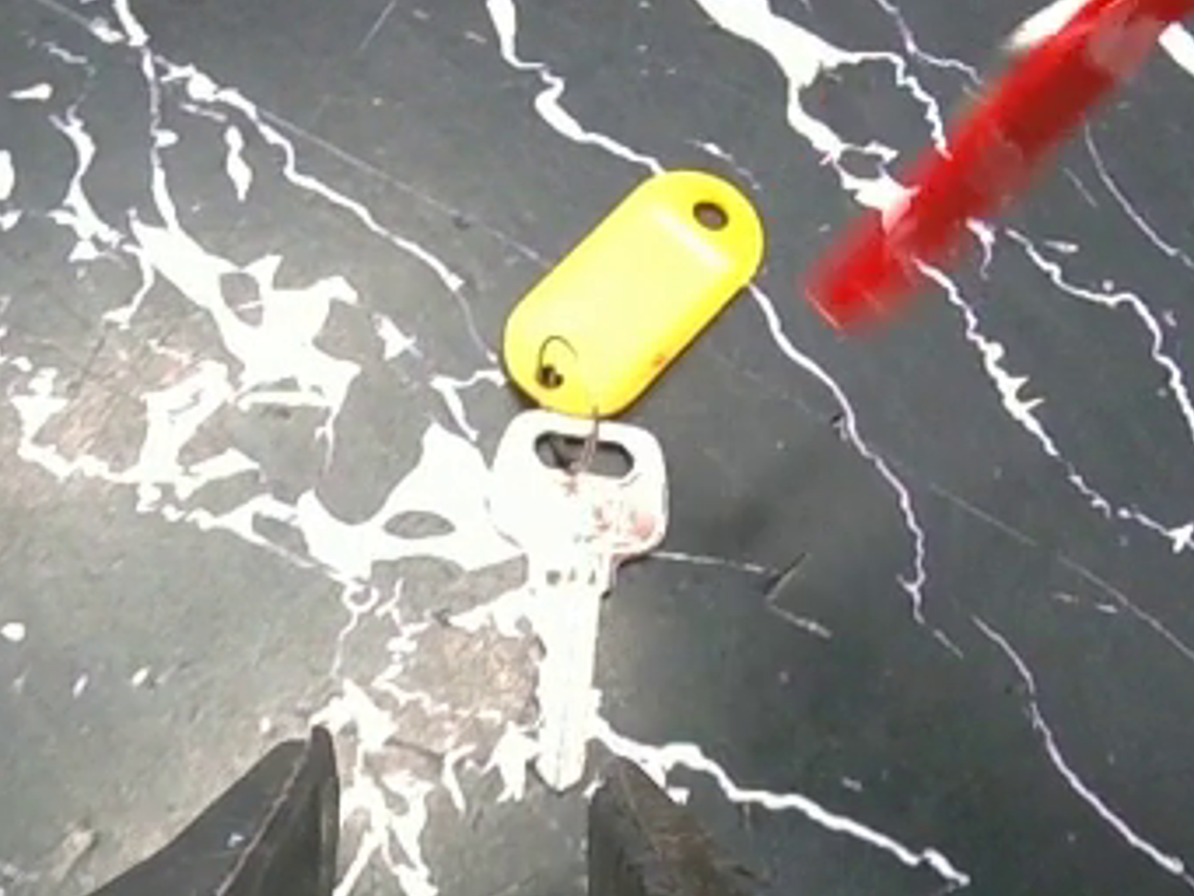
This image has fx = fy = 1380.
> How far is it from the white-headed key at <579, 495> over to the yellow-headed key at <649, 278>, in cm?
around 3.5 cm
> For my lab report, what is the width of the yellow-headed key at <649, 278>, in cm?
around 2.2 cm
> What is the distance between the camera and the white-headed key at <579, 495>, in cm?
around 19.5 cm
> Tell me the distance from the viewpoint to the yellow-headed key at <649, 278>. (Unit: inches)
around 7.9 in
